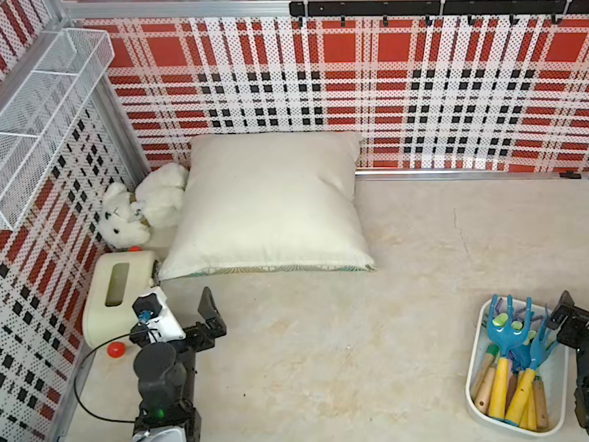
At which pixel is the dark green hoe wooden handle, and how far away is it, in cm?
(543, 421), 83.2 cm
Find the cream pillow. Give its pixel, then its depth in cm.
(250, 204), 102.5 cm
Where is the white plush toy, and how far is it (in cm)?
(129, 218), 105.0 cm
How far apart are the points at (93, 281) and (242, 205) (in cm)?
31.9
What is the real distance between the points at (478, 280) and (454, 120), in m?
0.400
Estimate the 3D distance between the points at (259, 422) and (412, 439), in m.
0.271
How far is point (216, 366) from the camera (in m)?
0.918
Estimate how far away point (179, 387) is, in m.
0.683
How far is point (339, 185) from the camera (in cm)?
106.1
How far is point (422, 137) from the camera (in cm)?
122.5
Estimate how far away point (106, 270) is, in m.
0.941
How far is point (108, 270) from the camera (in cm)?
94.0
